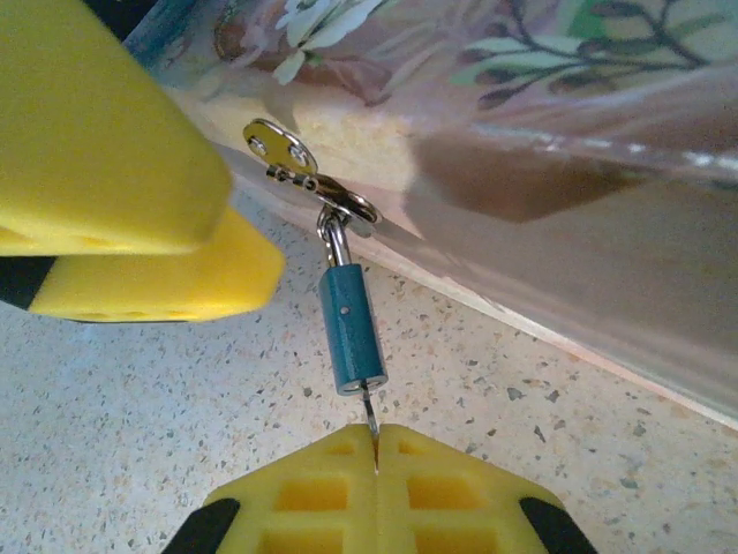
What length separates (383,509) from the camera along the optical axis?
0.201ft

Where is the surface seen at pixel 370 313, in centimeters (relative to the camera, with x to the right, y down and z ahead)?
(0.0, 0.7, 10.0)

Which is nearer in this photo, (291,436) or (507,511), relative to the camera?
(507,511)

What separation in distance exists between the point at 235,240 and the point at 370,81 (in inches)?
2.39

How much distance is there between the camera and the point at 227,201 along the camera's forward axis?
0.227 feet

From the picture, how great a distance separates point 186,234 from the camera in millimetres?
65

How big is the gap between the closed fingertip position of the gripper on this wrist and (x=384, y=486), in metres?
0.026

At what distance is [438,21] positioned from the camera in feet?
0.214

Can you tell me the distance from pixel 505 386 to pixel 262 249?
74 mm

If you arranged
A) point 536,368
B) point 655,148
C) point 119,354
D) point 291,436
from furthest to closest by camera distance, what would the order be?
point 119,354 → point 291,436 → point 536,368 → point 655,148

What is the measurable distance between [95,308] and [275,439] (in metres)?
0.073

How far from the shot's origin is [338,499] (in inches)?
2.86

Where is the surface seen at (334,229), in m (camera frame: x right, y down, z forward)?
(-0.008, -0.012, 0.101)

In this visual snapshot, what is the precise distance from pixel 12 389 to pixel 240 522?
1.026ft

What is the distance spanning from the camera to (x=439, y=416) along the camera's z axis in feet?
0.419

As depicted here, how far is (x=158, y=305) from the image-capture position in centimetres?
11.1

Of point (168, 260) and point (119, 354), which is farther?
point (119, 354)

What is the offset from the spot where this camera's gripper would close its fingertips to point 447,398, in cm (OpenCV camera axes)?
(2.1, -0.1, 3.6)

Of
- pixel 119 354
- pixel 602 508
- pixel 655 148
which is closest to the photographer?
pixel 655 148

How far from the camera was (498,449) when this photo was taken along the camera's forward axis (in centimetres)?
11.5

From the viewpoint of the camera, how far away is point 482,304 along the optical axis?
0.123m

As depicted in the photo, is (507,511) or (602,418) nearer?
(507,511)

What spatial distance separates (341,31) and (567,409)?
9.8 centimetres

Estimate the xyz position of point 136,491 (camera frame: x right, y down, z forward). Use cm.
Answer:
(-9.4, 8.4, 17.9)

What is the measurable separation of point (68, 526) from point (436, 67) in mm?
233

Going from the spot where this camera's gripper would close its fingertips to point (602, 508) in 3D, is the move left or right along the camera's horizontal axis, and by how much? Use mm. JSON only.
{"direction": "right", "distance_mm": 49}

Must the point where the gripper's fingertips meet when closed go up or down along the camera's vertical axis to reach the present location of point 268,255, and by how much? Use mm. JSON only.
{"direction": "up", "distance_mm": 41}
